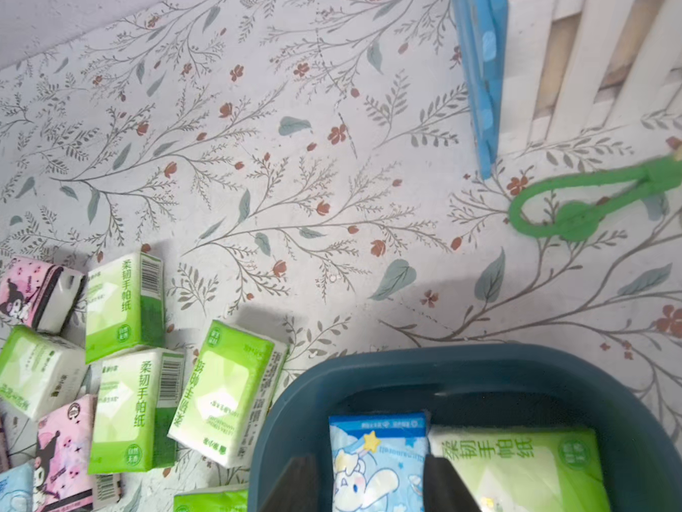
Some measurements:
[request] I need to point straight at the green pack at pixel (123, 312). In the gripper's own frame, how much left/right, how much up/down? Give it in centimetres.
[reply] 18.5 centimetres to the left, 4.4 centimetres down
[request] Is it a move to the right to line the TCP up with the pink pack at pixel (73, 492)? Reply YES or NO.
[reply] NO
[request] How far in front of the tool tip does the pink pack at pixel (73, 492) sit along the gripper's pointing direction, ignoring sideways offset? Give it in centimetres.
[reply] 8.1 centimetres
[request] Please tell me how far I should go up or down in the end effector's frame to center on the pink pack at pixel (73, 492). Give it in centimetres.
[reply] 12.9 centimetres down
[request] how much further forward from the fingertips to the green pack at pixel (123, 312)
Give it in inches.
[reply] 6.1 inches
